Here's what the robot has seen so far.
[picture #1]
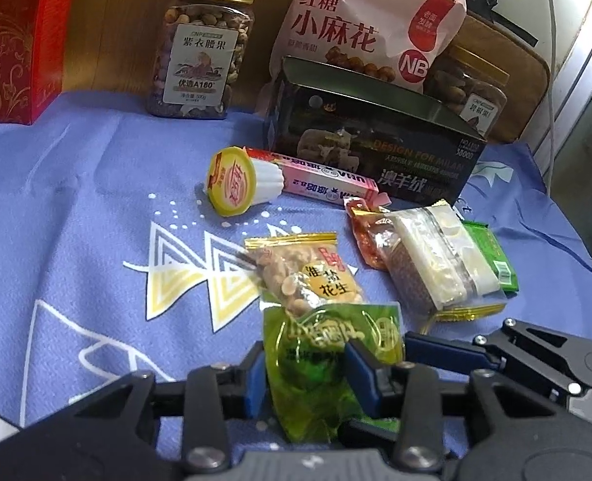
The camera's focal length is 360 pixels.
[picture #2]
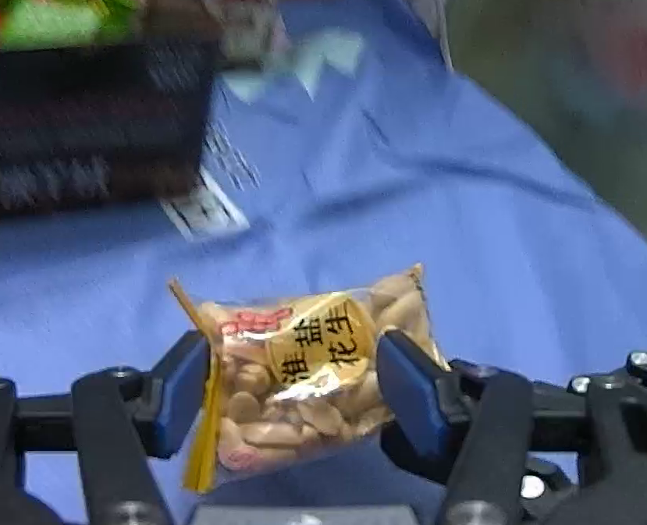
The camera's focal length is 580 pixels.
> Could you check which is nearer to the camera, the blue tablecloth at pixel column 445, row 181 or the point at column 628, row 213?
The blue tablecloth at pixel column 445, row 181
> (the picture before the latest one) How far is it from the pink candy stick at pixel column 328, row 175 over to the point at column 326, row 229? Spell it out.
Fifty-one millimetres
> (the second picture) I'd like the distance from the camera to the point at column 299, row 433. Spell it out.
One hundred forty-one millimetres
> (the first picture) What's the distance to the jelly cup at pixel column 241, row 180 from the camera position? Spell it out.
Two hundred thirty-five millimetres
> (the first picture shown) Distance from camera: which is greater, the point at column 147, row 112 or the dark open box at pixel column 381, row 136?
The point at column 147, row 112
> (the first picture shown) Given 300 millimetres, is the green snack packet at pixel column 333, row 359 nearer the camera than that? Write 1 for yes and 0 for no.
1
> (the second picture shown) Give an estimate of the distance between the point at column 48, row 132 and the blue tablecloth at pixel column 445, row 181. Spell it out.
Two hundred forty millimetres
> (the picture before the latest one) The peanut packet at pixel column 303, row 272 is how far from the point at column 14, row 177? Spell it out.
Two hundred twenty-nine millimetres
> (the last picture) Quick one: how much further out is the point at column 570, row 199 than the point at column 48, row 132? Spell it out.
One hundred eighty-nine millimetres
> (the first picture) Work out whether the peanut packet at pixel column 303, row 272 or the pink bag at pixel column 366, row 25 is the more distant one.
The pink bag
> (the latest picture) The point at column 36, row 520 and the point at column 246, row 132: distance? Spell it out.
Two hundred ninety-eight millimetres
